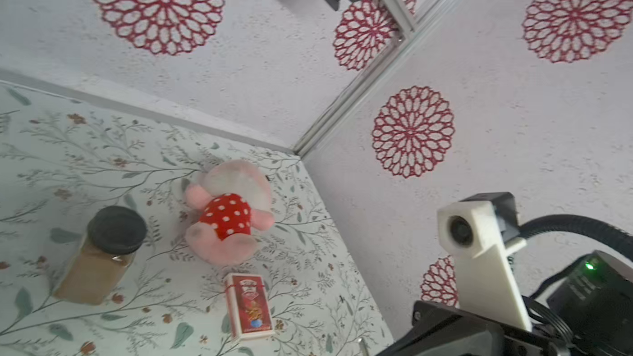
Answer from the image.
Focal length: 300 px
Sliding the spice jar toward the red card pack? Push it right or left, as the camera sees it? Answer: right
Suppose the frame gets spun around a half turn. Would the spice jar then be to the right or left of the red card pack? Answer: right
